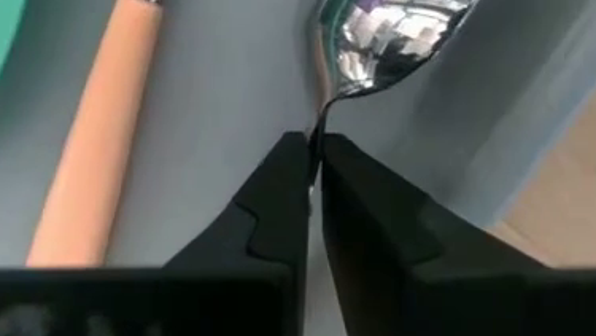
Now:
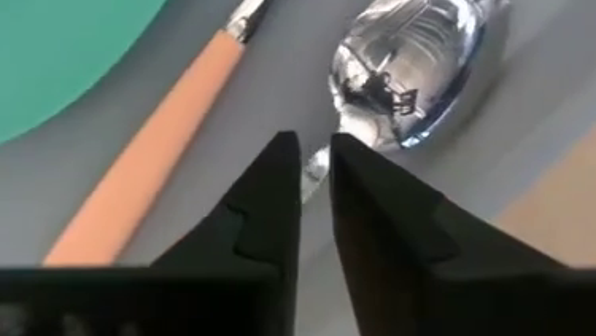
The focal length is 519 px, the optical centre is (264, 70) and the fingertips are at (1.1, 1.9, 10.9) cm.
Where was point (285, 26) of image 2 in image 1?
out of view
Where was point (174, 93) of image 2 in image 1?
[93, 85]
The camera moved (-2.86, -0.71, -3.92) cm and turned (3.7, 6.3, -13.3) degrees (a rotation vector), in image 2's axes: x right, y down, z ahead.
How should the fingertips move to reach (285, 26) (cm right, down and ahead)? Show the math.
Same point in image 1: out of view, so can't triangulate
Depth: about 16.3 cm
Right of the camera = (x - centre x) * depth / focal length = (285 - 264) * 16.3 / 519 = 0.7 cm
Down from the camera = (y - centre y) * depth / focal length = (26 - 70) * 16.3 / 519 = -1.4 cm
From the fingertips = (right, down, depth) - fingertips = (0.7, -1.4, 16.3) - (1.1, 1.9, 10.9) = (-0.4, -3.3, 5.4) cm
If I closed now, would that point be between the fingertips? no
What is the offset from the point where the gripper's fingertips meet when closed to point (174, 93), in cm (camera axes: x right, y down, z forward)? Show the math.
Same point in image 1: (93, 85)
Lens distortion: small
Without the rotation = (93, 85) rotated by (-3.7, -6.3, 13.3) degrees = (24, 71)
Parallax in x = 24 - 174 = -150 px
Pixels from centre = 24 - 264 = -240 px
Depth = (focal length * move right - pixels from centre * move ahead) / parallax = (519 * (-2.86) - (-240) * (-3.92)) / (-150) = (-1484.34 - 940.8) / (-150) = -2425.14 / (-150) = 16.2 cm
Right of the camera = (x - centre x) * depth / focal length = (174 - 264) * 16.2 / 519 = -2.8 cm
Down from the camera = (y - centre y) * depth / focal length = (93 - 70) * 16.2 / 519 = 0.7 cm
From the fingertips = (right, down, depth) - fingertips = (-2.8, 0.7, 16.2) - (1.1, 1.9, 10.9) = (-3.9, -1.2, 5.3) cm
If I closed now, would that point be between the fingertips? no
